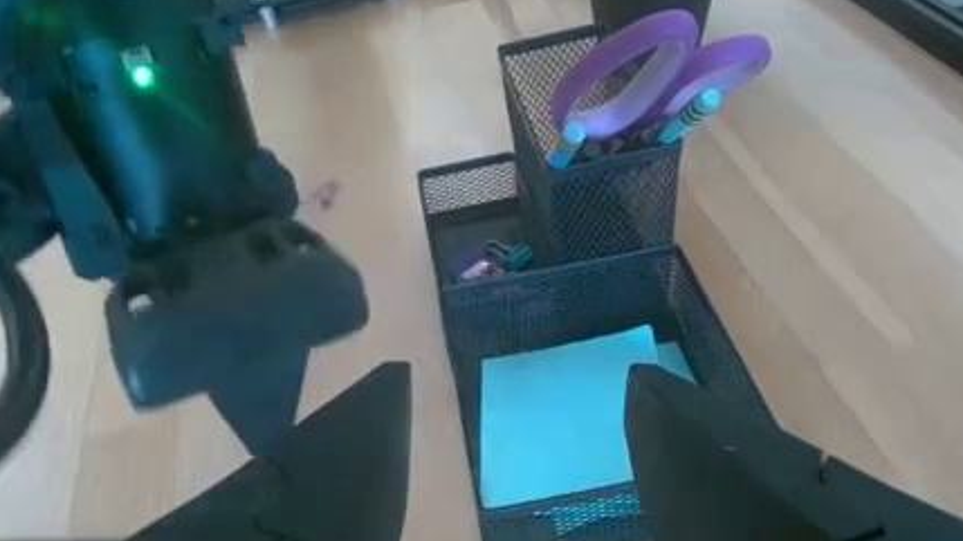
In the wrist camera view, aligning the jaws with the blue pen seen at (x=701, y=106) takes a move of 68 millimeters right and 27 millimeters up.
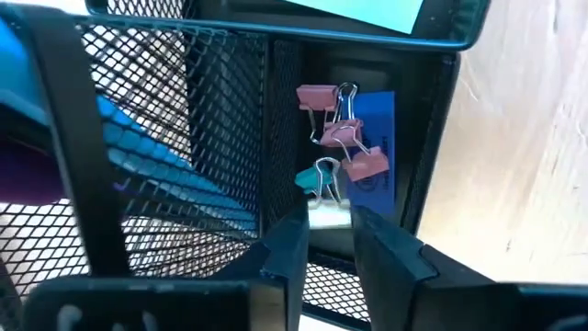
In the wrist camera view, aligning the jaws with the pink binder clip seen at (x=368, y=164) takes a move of 19 millimeters right and 16 millimeters up.
